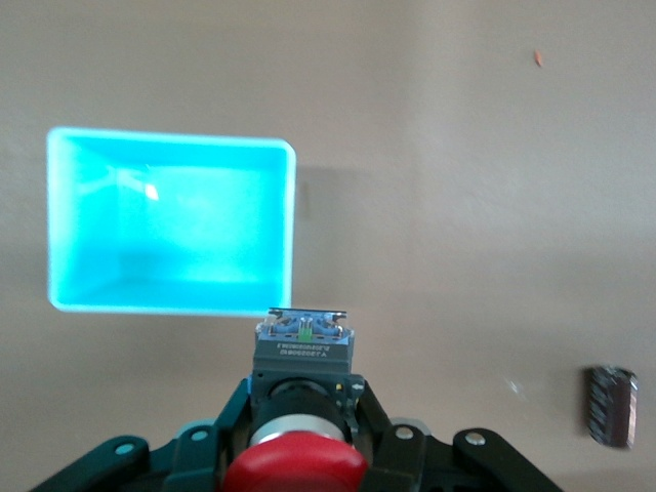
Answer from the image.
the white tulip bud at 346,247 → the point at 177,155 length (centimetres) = not in view
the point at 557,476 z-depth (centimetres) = 34.8
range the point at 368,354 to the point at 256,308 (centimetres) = 11.7
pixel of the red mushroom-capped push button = 297,463
